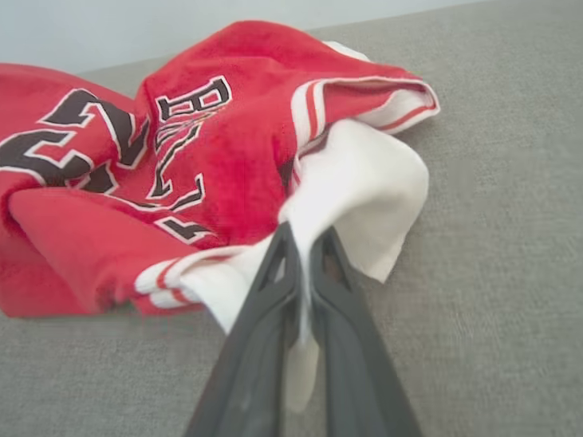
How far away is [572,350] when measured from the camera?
0.487 ft

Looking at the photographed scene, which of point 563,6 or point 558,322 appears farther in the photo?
point 563,6

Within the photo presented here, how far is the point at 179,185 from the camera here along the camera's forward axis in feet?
0.692

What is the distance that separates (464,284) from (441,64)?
0.184 meters

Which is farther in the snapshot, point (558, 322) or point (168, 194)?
point (168, 194)

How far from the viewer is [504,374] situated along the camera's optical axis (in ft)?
0.488

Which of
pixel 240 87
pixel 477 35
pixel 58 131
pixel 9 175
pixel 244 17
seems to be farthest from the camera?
pixel 244 17

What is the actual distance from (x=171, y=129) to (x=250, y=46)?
7.2 cm

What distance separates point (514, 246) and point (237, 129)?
14.0cm

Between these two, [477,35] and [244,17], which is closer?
[477,35]

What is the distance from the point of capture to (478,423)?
0.142 meters

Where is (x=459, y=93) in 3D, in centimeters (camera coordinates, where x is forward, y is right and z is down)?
(25.2, 11.4, -8.5)

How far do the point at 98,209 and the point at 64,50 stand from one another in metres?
0.536

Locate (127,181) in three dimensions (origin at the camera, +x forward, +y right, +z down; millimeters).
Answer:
(235, -96, -22)

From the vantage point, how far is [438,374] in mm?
154

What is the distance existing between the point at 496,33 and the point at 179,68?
0.824 ft

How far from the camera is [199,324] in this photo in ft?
0.623

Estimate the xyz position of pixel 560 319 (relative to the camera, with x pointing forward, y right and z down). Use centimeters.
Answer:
(15.6, 11.1, 4.2)

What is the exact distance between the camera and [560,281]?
0.537 ft

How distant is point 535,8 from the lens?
322mm

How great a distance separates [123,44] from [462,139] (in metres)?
0.521

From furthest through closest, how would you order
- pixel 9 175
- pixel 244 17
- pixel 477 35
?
pixel 244 17
pixel 477 35
pixel 9 175

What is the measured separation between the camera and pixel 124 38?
1.815 ft
